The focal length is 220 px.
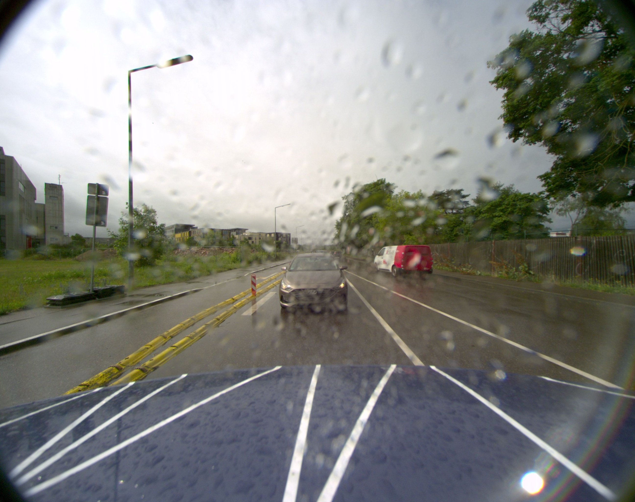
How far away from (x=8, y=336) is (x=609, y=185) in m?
25.1

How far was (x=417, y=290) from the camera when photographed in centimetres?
928

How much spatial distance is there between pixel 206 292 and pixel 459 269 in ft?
50.7

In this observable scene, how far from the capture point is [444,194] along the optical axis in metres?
68.9

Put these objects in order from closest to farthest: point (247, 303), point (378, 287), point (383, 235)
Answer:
1. point (247, 303)
2. point (378, 287)
3. point (383, 235)

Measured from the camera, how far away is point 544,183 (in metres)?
14.8

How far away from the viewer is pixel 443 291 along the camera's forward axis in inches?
436

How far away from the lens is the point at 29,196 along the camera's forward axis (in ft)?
209

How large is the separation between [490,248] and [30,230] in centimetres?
10605

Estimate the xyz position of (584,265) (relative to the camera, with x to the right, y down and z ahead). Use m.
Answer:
(10.50, 0.46, 8.82)

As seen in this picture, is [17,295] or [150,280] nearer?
[17,295]

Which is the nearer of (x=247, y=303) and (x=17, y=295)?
(x=247, y=303)

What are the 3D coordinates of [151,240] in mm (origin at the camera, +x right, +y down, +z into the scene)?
(-12943, -1003, 17284)

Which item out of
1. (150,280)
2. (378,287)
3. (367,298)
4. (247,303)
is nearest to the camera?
(247,303)

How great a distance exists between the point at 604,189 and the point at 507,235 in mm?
49001

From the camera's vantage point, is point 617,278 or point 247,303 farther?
point 617,278

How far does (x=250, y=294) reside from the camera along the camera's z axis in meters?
7.97

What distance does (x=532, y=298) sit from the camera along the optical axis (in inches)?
331

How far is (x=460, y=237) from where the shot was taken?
56.8 m

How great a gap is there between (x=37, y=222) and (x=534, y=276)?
122 meters

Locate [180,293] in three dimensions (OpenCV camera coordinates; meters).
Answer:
(-5.63, 1.61, 9.05)

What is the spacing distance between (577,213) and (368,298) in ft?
259

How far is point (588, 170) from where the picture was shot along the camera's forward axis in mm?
13172
